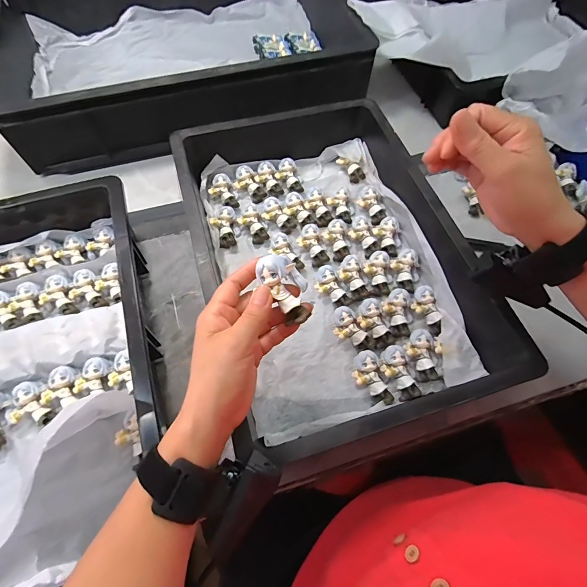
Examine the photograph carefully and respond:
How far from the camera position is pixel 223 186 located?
514 mm

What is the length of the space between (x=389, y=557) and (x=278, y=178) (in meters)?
0.481

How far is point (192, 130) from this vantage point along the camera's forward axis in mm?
468

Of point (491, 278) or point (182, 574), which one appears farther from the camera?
point (491, 278)

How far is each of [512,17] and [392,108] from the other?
0.957 ft

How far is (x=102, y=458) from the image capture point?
1.191 feet

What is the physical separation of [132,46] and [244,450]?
787 millimetres

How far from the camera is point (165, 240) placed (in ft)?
1.636

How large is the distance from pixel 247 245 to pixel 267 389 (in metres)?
0.208

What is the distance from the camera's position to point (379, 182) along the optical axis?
52.4cm

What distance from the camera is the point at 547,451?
64.7 centimetres

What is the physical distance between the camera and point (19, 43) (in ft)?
1.897

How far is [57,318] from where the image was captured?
39.5 cm

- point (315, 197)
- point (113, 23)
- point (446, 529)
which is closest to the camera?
point (446, 529)

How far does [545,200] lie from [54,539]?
49.5cm

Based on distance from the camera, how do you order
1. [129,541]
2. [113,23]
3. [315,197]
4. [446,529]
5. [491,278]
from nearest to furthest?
[129,541] → [446,529] → [491,278] → [315,197] → [113,23]

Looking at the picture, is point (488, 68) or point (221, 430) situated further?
point (488, 68)

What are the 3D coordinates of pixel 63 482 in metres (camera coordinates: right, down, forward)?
(-0.221, 0.182, 0.326)

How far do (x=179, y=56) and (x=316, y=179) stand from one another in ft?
1.396

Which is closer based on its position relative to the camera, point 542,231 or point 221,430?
point 221,430

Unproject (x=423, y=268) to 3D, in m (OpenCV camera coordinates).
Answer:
(0.180, -0.035, 0.469)

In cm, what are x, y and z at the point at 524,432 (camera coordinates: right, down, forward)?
(46.3, 27.9, 67.8)

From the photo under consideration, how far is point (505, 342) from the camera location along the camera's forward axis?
355 mm
